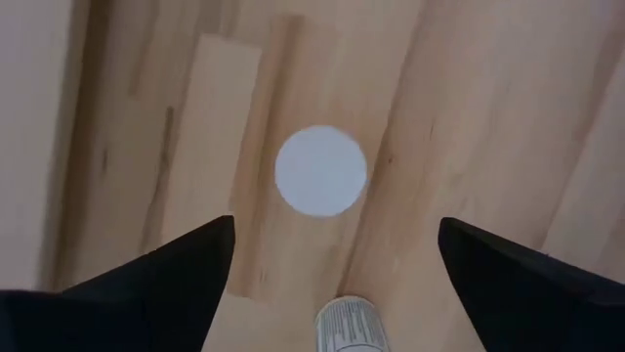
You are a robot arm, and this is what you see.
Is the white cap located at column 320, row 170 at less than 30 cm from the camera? Yes.
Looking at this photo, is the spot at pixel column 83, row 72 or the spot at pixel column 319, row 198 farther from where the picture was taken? spot at pixel column 83, row 72
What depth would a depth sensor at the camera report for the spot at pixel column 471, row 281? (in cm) 9.0
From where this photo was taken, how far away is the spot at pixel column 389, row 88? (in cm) 21.2
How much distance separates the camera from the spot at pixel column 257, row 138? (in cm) 21.7
